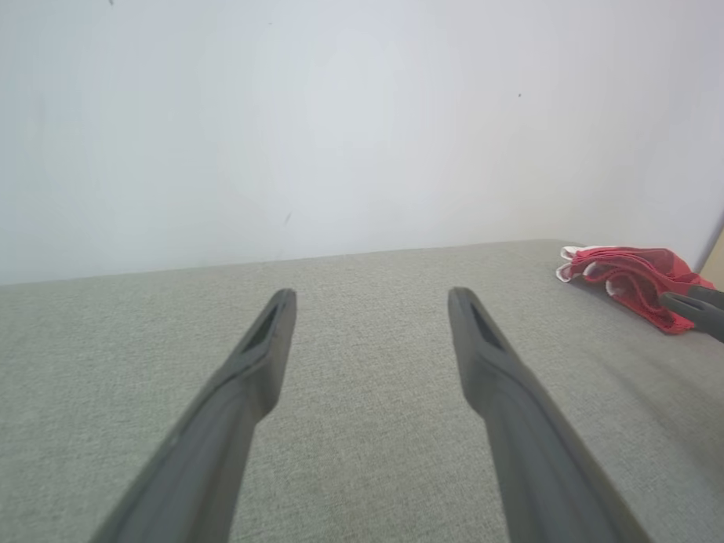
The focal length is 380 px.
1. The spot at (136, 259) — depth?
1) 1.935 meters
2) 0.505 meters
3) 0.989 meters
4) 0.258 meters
2) 0.505 meters
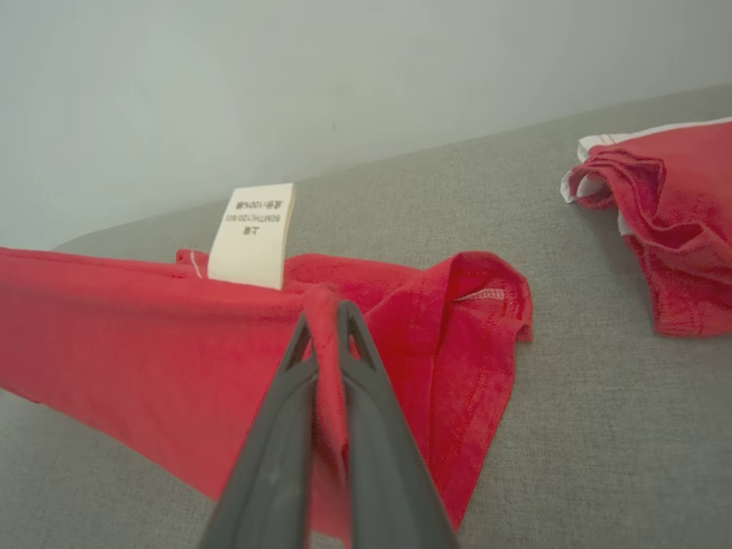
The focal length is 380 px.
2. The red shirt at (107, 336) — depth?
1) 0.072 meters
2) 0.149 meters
2) 0.149 meters
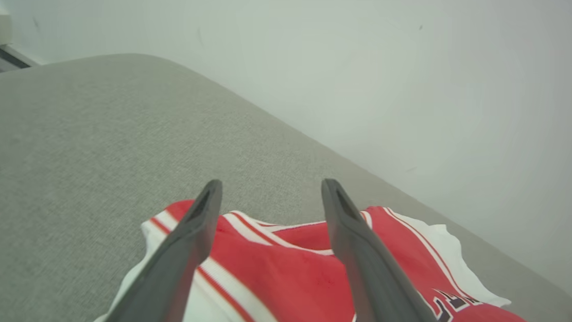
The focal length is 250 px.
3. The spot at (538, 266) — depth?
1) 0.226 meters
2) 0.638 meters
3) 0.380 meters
2) 0.638 meters
